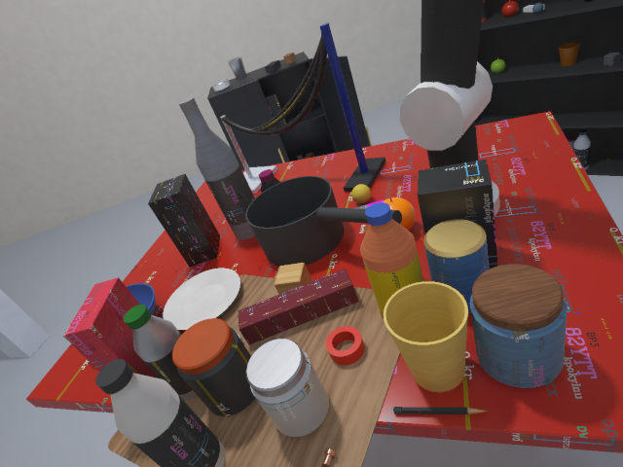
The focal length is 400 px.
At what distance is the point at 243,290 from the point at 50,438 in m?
1.534

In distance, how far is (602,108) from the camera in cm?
182.5

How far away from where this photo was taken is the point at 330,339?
21.40 inches

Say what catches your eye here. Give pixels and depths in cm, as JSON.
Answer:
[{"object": "block", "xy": [291, 277], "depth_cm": 63.4}, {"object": "box", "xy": [296, 306], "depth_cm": 58.8}, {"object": "bottle", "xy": [220, 171], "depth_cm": 77.1}, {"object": "cup", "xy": [427, 323], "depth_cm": 48.3}]

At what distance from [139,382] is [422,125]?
1.622ft

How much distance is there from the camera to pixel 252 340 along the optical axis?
1.983ft

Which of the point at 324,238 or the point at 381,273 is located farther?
the point at 324,238

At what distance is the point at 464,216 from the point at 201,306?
46.9 cm

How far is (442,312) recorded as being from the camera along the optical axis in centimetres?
46.6

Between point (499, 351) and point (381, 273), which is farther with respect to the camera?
point (381, 273)

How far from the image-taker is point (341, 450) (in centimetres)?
43.9

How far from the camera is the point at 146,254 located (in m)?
0.954

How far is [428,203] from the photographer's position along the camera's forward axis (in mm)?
524

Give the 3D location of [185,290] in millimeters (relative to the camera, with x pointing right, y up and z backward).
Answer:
(-241, -109, -759)

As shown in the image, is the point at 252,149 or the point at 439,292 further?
the point at 252,149

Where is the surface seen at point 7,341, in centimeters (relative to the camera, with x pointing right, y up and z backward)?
(-159.8, -57.0, -208.6)

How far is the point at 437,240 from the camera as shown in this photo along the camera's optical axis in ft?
1.635

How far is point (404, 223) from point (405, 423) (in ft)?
1.076
